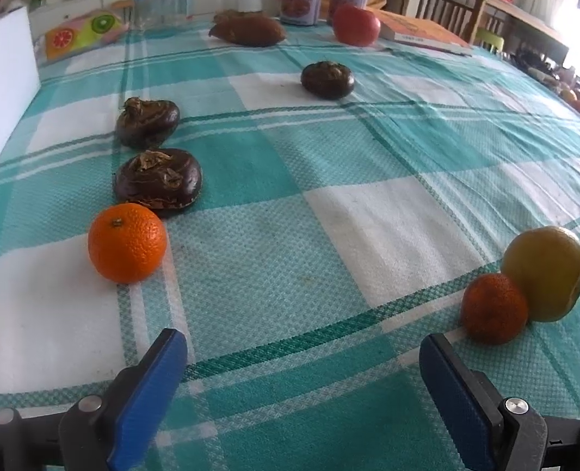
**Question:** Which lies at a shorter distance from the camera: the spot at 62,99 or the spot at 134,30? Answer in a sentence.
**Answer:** Between the spot at 62,99 and the spot at 134,30, the one more in the foreground is the spot at 62,99.

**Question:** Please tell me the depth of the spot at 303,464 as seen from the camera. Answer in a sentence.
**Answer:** Seen from the camera, the spot at 303,464 lies at a depth of 91 millimeters.

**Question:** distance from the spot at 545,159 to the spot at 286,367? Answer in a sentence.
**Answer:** distance from the spot at 545,159 to the spot at 286,367 is roughly 338 millimeters

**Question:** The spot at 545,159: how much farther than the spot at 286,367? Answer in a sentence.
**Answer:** Along the optical axis, the spot at 545,159 lies beyond the spot at 286,367 by 156 millimeters.

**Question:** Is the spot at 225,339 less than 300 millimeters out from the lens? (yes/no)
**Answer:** Yes

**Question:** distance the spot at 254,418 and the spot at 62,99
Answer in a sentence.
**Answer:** The Euclidean distance from the spot at 254,418 to the spot at 62,99 measures 311 millimeters.

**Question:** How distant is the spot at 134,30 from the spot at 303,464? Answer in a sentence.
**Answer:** The distance of the spot at 303,464 from the spot at 134,30 is about 529 millimeters.

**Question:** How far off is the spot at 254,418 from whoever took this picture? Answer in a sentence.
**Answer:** Looking through the camera, the spot at 254,418 is about 101 millimeters away.

